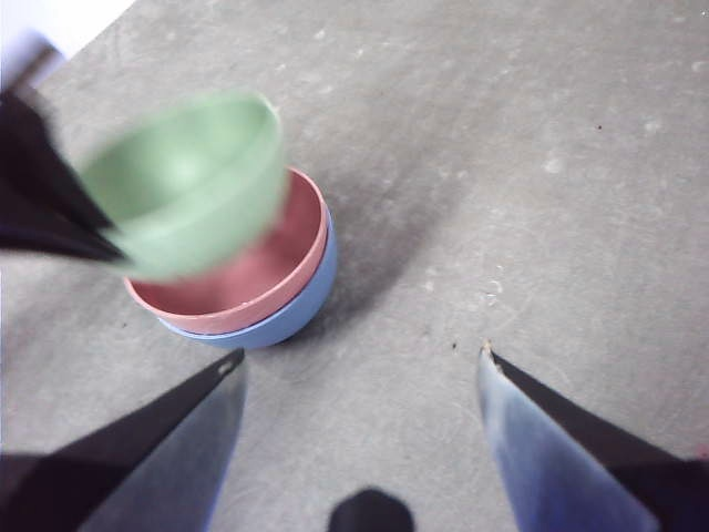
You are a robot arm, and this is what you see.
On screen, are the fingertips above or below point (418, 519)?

above

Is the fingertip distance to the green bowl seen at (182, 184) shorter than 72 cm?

yes

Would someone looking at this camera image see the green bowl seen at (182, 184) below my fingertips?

no

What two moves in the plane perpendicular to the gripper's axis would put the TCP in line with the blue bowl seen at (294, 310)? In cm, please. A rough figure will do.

left by 5 cm, then down by 8 cm

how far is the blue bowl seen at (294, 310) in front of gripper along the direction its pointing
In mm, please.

187 mm

